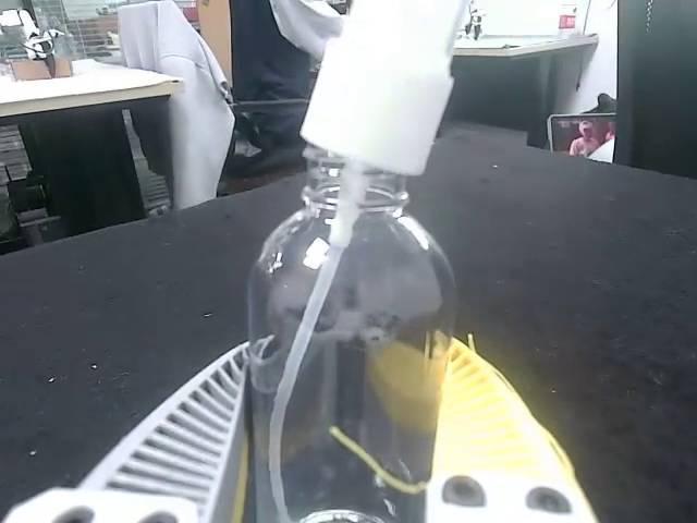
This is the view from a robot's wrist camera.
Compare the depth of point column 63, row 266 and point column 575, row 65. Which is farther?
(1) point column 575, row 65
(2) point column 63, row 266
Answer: 1
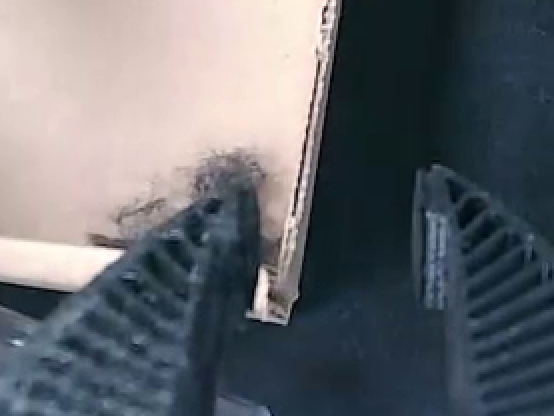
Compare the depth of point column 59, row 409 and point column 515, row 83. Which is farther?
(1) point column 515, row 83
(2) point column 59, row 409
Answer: 1
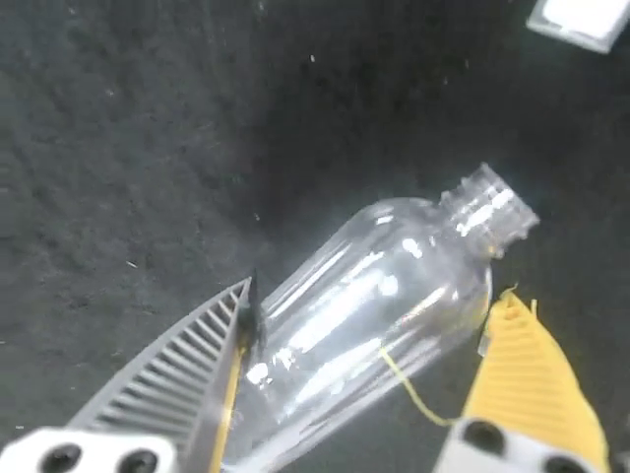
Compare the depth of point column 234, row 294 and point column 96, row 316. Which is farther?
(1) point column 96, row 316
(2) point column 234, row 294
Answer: 1
